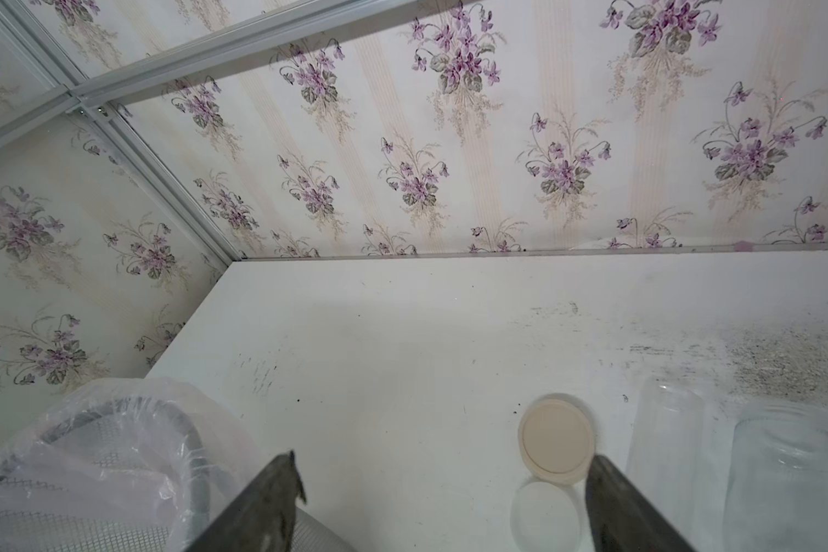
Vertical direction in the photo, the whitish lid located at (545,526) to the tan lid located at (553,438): up.
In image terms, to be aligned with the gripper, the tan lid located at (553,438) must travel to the left.
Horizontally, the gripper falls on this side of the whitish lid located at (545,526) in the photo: left
